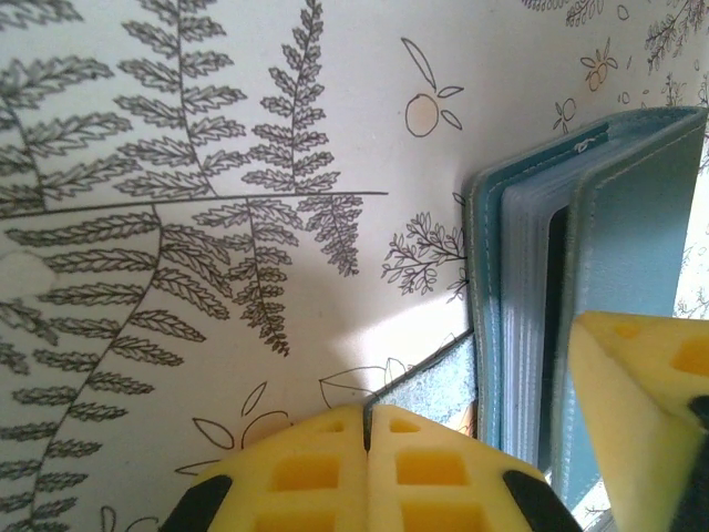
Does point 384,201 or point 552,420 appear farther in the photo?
point 552,420

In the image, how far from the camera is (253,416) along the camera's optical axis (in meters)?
0.078

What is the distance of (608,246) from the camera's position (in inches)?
3.62

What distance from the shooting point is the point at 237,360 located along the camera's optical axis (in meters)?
0.072

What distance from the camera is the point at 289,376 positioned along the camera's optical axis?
0.080 m

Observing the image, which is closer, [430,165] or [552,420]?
[430,165]

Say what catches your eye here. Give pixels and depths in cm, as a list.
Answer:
- card holder [643,222]: 10.1 cm

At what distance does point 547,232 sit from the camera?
85 millimetres

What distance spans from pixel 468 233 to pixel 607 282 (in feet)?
0.110

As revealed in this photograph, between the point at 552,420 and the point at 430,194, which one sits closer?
the point at 430,194

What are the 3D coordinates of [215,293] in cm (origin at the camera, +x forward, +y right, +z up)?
(6.7, -2.2, -0.4)

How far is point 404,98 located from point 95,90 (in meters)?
0.049

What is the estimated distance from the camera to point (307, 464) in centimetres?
7.1

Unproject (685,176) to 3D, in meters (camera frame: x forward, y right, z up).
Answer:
(0.112, 0.085, 0.023)

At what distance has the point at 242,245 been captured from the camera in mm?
67

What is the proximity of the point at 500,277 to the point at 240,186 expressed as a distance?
6.4cm

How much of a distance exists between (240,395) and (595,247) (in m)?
0.075

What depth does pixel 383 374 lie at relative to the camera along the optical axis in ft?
0.313
